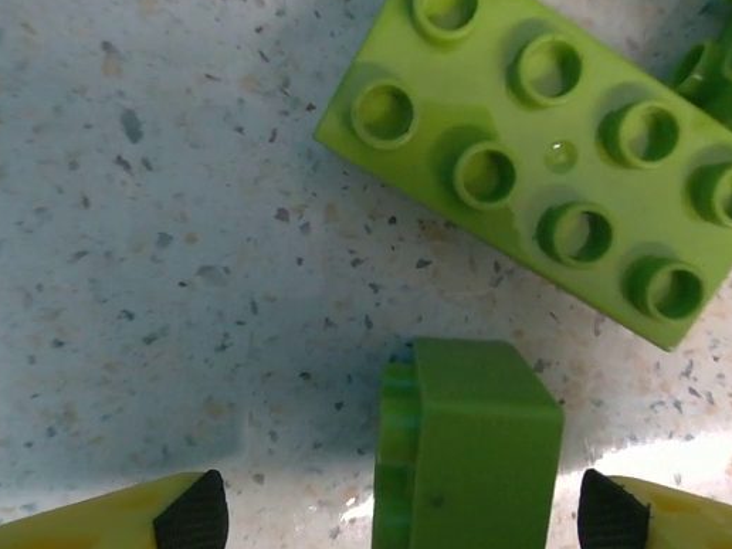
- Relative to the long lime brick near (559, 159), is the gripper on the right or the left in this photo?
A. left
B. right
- A
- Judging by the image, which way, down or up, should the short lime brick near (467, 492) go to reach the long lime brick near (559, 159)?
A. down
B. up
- B
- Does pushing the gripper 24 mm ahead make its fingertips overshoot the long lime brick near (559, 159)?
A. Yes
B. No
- A
